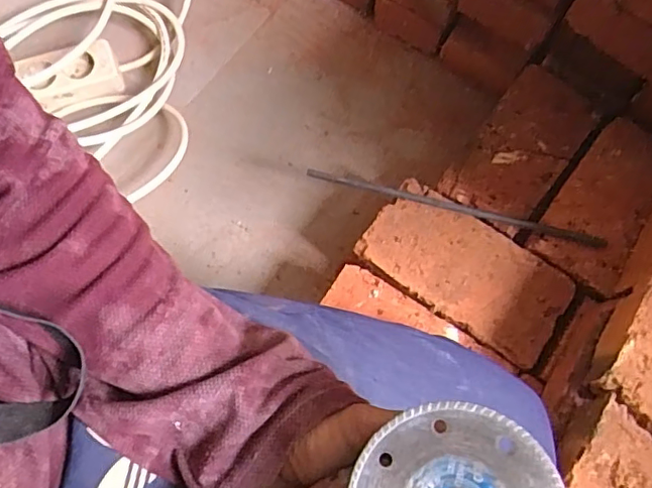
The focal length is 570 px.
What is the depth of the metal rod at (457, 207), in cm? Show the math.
Endpoints: (306, 169), (605, 245)
Real size ≈ 30.2 cm
Size in the image = √((605 − 306)² + (245 − 169)²) = 309 px
Distance = focal length × real size / size in the image = 570 × 30.2 / 309 = 55.7 cm
